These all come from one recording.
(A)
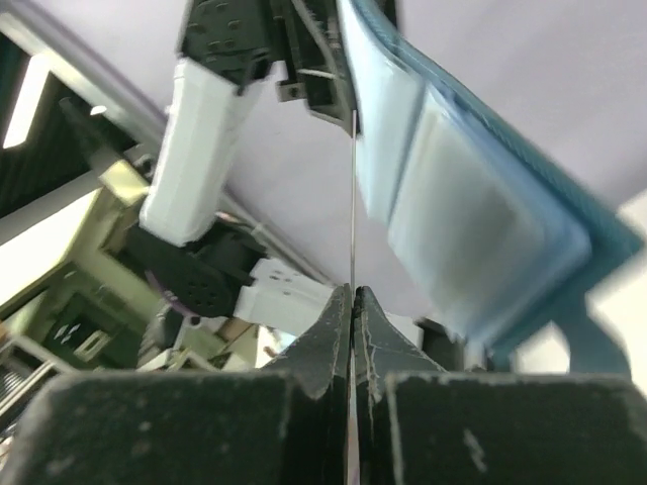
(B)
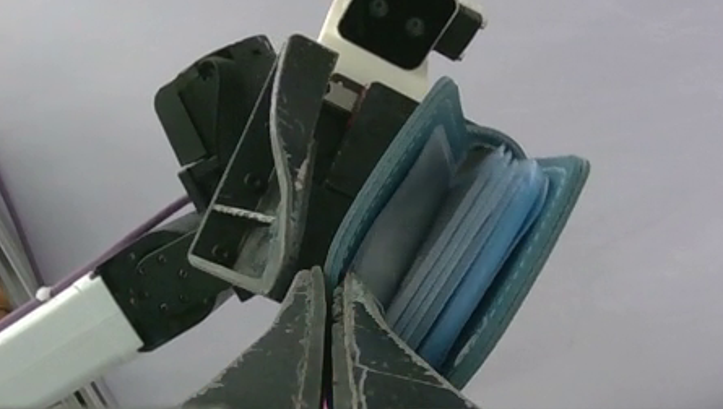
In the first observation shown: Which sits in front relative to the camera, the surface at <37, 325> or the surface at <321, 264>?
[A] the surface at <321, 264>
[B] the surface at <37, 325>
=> [A] the surface at <321, 264>
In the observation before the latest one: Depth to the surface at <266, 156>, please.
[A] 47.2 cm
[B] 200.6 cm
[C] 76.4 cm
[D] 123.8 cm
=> [C] 76.4 cm
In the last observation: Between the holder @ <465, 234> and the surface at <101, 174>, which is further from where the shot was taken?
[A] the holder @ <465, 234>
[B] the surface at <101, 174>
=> [B] the surface at <101, 174>
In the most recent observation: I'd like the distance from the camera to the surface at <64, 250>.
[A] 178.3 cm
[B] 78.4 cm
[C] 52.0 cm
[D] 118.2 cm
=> [B] 78.4 cm
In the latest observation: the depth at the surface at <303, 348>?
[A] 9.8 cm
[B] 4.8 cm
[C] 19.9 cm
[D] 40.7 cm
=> [A] 9.8 cm
